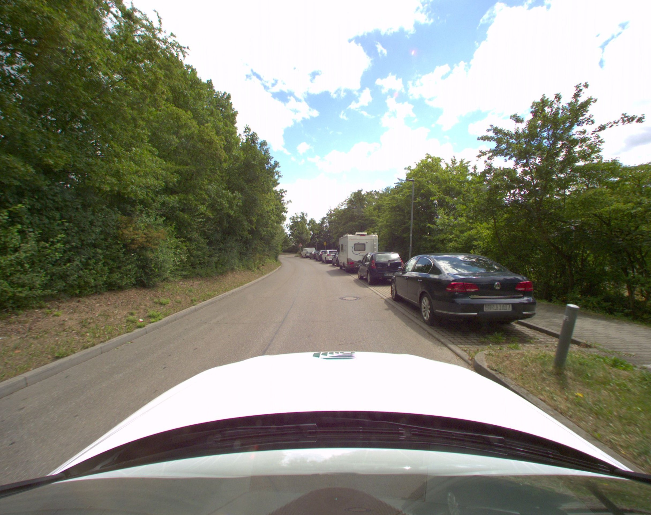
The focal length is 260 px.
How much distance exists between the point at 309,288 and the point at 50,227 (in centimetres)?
820

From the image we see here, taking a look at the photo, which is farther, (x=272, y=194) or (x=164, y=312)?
(x=272, y=194)

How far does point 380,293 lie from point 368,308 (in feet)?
8.40

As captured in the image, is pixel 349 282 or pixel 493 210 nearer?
pixel 493 210

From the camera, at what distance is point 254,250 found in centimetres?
2019

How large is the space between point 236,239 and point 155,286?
7.99 metres

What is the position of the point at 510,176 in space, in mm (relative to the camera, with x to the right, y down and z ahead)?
(5586, -2410, 7682)

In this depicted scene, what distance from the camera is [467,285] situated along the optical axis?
4.60m

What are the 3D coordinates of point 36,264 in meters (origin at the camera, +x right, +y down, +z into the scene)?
(-5.24, 0.12, 4.82)

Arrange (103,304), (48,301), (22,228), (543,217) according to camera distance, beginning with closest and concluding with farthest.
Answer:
(22,228) < (48,301) < (103,304) < (543,217)

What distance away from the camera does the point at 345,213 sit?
47.5 metres

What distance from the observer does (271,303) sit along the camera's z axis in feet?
26.5

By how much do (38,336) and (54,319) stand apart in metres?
0.68

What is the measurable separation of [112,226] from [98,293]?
1594mm

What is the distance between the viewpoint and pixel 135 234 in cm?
664

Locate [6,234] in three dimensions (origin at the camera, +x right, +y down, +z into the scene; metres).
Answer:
(-5.25, -0.38, 4.39)

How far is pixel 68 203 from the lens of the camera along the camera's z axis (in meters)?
5.36

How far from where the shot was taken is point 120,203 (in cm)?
811

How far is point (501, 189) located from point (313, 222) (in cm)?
6871

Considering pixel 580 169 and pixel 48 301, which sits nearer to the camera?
pixel 48 301

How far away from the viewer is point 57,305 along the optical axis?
200 inches

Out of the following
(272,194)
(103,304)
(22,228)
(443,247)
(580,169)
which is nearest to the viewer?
(22,228)

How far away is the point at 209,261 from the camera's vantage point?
476 inches
